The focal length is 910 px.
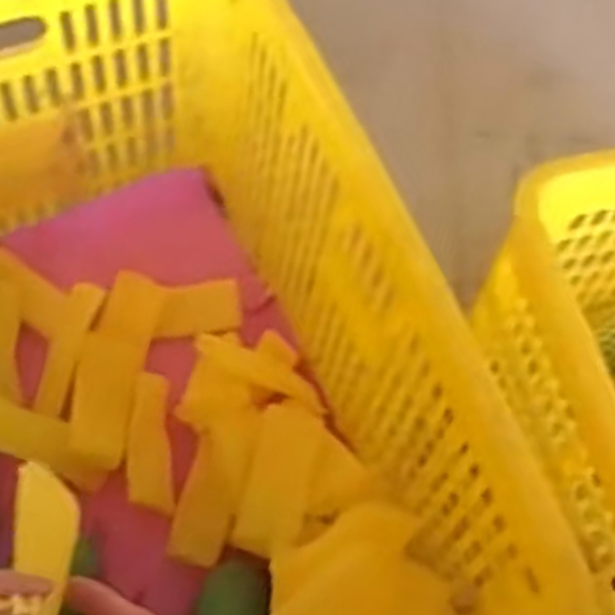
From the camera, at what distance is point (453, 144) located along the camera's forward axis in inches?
43.48

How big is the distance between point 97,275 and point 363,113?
361 millimetres

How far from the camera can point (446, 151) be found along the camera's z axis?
1095 millimetres

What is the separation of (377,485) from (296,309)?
0.208 metres

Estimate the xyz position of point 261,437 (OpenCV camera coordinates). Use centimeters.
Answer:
(-4.0, 11.0, 76.6)

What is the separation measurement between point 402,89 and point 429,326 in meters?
0.590

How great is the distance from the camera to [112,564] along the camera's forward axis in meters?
0.773

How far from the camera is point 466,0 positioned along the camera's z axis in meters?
1.265

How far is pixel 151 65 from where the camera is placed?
2.825 feet

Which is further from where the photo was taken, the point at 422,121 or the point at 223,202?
the point at 422,121

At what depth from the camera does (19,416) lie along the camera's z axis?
2.548 ft

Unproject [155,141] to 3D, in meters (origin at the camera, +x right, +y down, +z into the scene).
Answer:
(-0.155, -0.161, 0.940)

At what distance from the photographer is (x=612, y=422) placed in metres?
0.587

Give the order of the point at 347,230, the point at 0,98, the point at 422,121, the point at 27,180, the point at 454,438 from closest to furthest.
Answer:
the point at 454,438 < the point at 347,230 < the point at 0,98 < the point at 27,180 < the point at 422,121

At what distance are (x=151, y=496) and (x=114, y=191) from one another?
0.337 meters

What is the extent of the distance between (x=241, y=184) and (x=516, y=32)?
47.9cm

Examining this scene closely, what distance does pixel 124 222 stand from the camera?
990 millimetres

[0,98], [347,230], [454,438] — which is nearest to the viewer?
[454,438]

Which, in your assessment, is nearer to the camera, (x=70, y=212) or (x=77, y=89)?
(x=77, y=89)

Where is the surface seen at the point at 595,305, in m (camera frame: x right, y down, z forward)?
(0.255, 0.003, 0.859)

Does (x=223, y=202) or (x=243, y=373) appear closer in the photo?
(x=243, y=373)

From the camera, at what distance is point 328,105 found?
696mm

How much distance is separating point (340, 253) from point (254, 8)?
20.7cm
